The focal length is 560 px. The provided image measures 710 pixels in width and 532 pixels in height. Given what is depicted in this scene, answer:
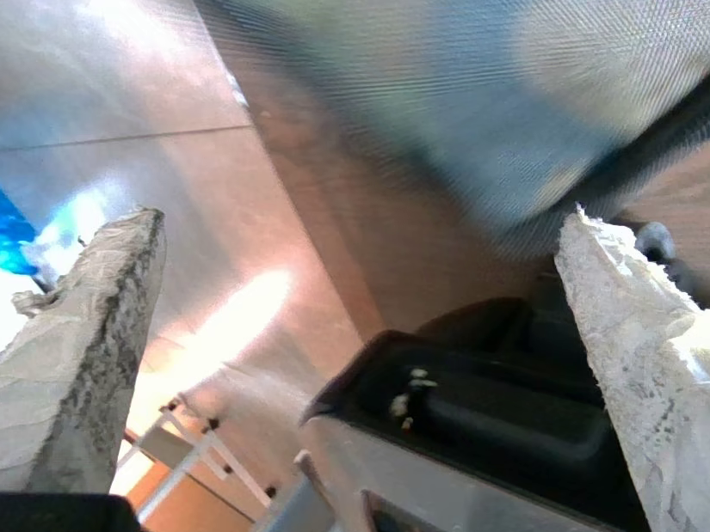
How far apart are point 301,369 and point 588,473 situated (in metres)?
0.779

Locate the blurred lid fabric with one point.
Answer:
(492,64)

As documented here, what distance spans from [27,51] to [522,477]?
0.933m

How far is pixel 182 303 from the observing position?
3.823ft

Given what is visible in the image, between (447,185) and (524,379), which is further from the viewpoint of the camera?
(447,185)

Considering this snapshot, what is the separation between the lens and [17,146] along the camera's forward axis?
1151mm

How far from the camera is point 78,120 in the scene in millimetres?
880

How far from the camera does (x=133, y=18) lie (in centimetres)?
61.7

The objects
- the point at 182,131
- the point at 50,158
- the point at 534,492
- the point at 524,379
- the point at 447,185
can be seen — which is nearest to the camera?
the point at 534,492

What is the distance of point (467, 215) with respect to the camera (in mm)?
515

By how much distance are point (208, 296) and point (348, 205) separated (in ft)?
1.746

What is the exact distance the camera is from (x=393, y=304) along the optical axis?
680mm

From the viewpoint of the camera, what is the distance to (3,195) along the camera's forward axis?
1482 mm

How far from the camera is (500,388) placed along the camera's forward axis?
319 millimetres

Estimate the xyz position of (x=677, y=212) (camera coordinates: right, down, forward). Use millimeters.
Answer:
(219, -36, 391)

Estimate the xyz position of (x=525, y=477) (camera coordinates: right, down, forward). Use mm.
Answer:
(84, 105, 281)

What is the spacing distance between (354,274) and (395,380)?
0.335 meters

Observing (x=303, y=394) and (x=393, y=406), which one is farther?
(x=303, y=394)
